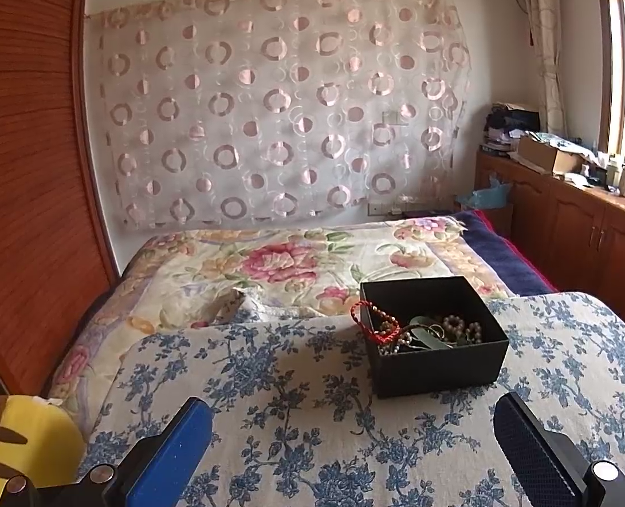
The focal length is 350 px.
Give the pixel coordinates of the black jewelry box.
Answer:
(434, 341)

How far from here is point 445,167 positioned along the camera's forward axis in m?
2.129

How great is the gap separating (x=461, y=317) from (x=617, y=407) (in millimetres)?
218

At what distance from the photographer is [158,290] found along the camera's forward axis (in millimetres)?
1032

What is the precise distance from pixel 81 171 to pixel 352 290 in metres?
1.031

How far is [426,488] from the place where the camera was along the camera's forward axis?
0.214 meters

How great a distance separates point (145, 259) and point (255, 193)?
0.996 m

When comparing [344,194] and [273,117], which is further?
[344,194]

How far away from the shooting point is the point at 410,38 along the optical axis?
179.7 centimetres

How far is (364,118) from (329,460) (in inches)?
80.24

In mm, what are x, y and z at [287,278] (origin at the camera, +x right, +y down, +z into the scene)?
(-82, 80, 1137)

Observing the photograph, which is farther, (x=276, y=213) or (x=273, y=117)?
(x=276, y=213)

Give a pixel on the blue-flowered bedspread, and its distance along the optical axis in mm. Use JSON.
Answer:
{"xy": [354, 482], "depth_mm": 229}

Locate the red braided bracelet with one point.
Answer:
[375, 323]

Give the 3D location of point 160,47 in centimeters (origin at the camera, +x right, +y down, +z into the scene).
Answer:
(-92.6, -124.2, 169.2)

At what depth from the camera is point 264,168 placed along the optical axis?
2078mm

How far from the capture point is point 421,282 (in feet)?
1.287

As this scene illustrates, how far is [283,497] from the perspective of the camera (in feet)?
0.725

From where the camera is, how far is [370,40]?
1.802m

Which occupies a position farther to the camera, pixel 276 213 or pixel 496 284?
pixel 276 213
